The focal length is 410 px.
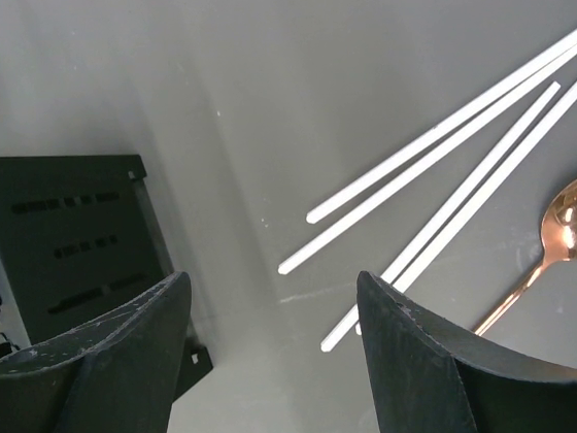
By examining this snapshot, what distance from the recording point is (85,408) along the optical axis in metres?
0.066

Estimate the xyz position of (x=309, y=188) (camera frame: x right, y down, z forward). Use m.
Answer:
(0.014, -0.019, 0.273)

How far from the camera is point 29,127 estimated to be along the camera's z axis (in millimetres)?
381

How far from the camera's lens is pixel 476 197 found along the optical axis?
9.10 inches

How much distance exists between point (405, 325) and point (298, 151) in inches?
7.60

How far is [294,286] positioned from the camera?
289 millimetres

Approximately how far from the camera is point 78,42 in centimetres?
34.0

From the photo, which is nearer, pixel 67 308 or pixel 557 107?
pixel 557 107

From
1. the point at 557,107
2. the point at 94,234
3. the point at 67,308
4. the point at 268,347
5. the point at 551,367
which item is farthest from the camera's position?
the point at 268,347

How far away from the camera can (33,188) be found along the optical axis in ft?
0.797

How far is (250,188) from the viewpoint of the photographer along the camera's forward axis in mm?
292

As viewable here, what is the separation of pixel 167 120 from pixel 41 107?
149 mm

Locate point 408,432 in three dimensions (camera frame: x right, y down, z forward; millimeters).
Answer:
(27, 49, 90)

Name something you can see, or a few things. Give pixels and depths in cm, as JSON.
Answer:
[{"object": "white sticks", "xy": [448, 129], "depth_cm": 23.2}]

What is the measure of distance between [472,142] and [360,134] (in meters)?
0.065

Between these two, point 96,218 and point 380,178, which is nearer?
point 380,178

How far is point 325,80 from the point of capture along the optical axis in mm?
258

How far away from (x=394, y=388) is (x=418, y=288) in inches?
6.33
